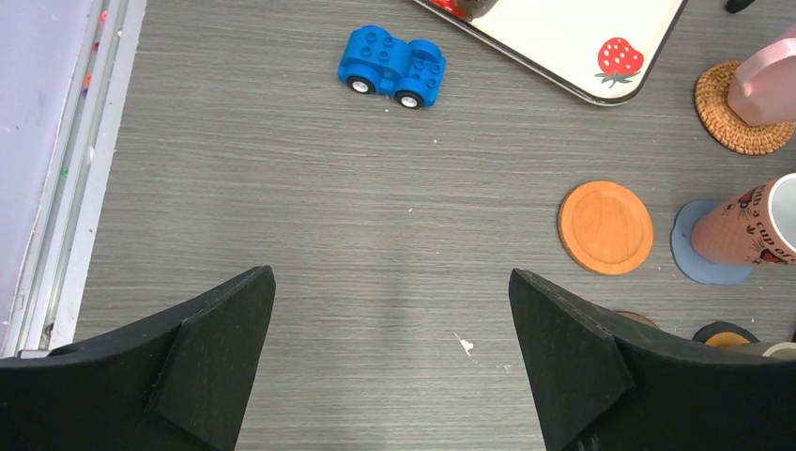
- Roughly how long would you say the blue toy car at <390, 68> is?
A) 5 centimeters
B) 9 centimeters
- B
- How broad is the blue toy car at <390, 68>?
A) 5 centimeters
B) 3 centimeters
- A
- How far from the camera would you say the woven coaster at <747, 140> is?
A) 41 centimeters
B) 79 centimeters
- A
